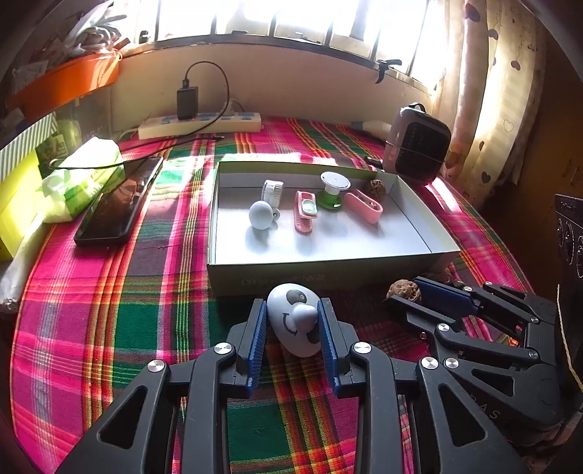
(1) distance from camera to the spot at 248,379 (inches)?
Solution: It's 2.7 inches away.
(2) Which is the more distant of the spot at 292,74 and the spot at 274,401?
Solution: the spot at 292,74
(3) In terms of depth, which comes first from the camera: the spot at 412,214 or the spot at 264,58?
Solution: The spot at 412,214, it seems.
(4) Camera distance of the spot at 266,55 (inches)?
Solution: Around 14.8 inches.
